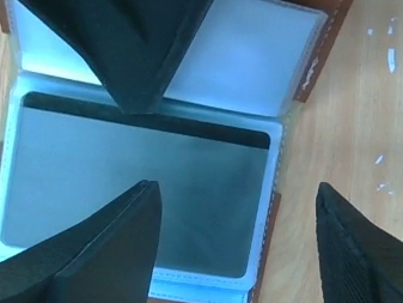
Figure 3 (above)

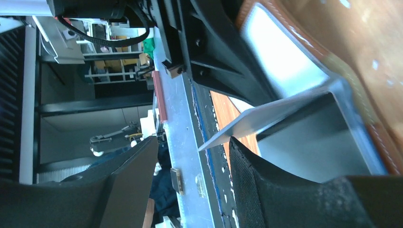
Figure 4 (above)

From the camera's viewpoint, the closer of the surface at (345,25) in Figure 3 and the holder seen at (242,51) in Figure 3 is the holder seen at (242,51) in Figure 3.
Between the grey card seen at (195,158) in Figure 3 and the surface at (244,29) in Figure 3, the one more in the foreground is the surface at (244,29) in Figure 3.
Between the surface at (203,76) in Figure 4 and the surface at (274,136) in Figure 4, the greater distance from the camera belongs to the surface at (203,76) in Figure 4.
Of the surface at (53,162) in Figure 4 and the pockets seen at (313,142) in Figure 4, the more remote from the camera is the surface at (53,162) in Figure 4.
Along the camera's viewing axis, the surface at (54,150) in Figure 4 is 337.0 centimeters out.
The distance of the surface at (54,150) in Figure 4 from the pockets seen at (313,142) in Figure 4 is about 413.1 centimeters.
